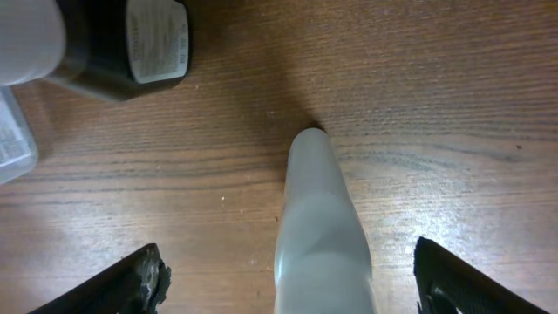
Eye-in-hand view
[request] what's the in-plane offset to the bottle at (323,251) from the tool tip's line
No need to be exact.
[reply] right 15 mm, then up 6 mm
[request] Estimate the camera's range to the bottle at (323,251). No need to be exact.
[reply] about 90 mm
